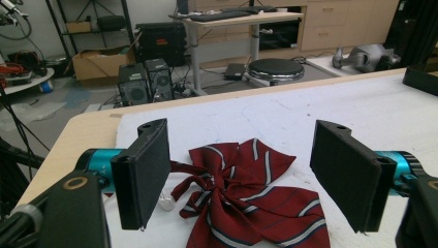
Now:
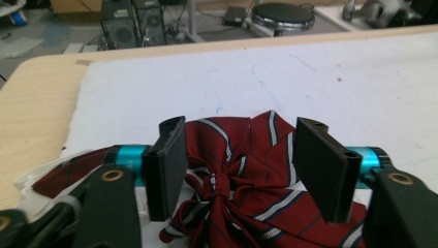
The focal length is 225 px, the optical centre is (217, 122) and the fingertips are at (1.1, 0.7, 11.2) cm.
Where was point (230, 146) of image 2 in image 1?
[224, 160]
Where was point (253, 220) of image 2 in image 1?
[239, 201]
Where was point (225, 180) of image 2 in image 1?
[220, 179]
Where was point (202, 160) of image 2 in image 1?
[206, 168]
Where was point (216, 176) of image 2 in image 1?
[214, 177]
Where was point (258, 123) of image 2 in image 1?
[245, 146]
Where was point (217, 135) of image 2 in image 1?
[215, 154]
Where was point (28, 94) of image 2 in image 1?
[77, 140]
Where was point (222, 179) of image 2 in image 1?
[218, 178]
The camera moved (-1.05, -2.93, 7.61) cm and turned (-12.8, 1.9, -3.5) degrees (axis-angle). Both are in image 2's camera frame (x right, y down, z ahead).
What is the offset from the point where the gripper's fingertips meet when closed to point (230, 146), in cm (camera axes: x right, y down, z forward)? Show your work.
Match in image 1: (224, 160)
Lens distortion: small
Corrected for the turn = (224, 160) rotated by (12.8, -1.9, 3.5) degrees = (216, 110)
Shift in y = 110 - 146 = -36 px
Pixels from centre = 110 - 122 = -12 px
Depth = (focal length * move down - pixels from centre * move ahead) / shift = (225 * (-2.93) - (-12) * 7.61) / (-36) = (-659.25 - (-91.32)) / (-36) = -567.93 / (-36) = 15.8 cm
Right of the camera = (x - centre x) * depth / focal length = (230 - 217) * 15.8 / 225 = 0.9 cm
Down from the camera = (y - centre y) * depth / focal length = (146 - 122) * 15.8 / 225 = 1.7 cm
Offset = (right, down, depth) - fingertips = (0.9, 1.7, 15.8) - (1.1, 0.7, 11.2) = (-0.2, 1.0, 4.6) cm
Is that point where the fingertips would close? no
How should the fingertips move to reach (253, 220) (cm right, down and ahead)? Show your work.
Match in image 1: (239, 201)
Lens distortion: small
Corrected for the turn = (239, 201) rotated by (12.8, -1.9, 3.5) degrees = (227, 149)
Shift in y = 149 - 220 = -71 px
Pixels from centre = 149 - 122 = 27 px
Depth = (focal length * move down - pixels from centre * move ahead) / shift = (225 * (-2.93) - 27 * 7.61) / (-71) = (-659.25 - 205.47) / (-71) = -864.72 / (-71) = 12.2 cm
Right of the camera = (x - centre x) * depth / focal length = (253 - 217) * 12.2 / 225 = 2.0 cm
Down from the camera = (y - centre y) * depth / focal length = (220 - 122) * 12.2 / 225 = 5.3 cm
Offset = (right, down, depth) - fingertips = (2.0, 5.3, 12.2) - (1.1, 0.7, 11.2) = (0.9, 4.6, 1.0) cm
Is that point where the fingertips would close? no
